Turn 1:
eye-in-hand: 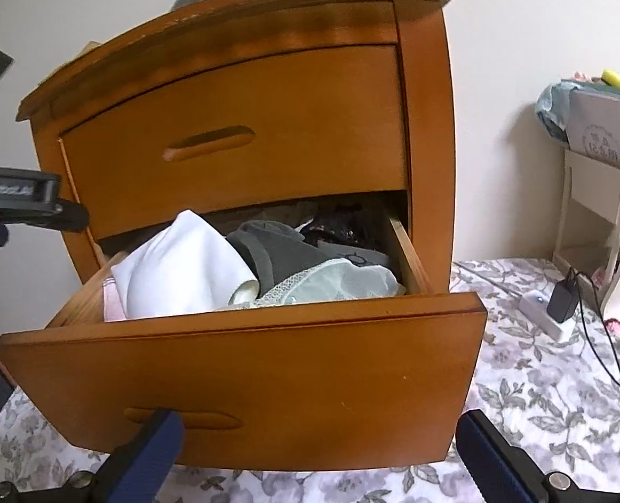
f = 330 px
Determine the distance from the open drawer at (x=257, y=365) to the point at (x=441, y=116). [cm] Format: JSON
{"answer_cm": 26.6}
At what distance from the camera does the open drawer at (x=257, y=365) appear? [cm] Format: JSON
{"answer_cm": 16.0}
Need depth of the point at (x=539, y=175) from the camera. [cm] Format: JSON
{"answer_cm": 63.1}
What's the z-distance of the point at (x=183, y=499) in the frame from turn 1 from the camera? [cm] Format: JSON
{"answer_cm": 28.7}
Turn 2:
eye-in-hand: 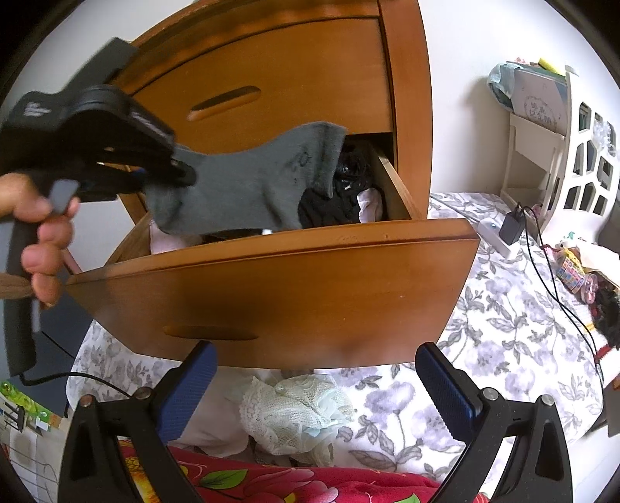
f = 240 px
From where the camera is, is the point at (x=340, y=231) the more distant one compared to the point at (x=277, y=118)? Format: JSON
{"answer": false}
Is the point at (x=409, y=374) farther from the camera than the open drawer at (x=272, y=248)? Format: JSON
{"answer": true}
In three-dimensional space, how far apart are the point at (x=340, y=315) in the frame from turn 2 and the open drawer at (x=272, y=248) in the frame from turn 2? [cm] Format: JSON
{"answer_cm": 6.3}
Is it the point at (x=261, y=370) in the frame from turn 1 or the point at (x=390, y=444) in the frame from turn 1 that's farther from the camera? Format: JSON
{"answer": "point at (x=390, y=444) in the frame from turn 1"}
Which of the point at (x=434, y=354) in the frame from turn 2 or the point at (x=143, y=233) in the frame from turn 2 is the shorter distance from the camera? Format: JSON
{"answer": "point at (x=434, y=354) in the frame from turn 2"}
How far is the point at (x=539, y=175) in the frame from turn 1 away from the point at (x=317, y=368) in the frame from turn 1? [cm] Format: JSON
{"answer_cm": 76.0}
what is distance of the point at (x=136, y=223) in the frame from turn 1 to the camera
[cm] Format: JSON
{"answer_cm": 34.5}
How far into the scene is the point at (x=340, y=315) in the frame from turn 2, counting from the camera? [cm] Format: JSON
{"answer_cm": 14.5}
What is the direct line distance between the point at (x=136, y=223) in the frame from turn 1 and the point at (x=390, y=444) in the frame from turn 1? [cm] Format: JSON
{"answer_cm": 34.4}
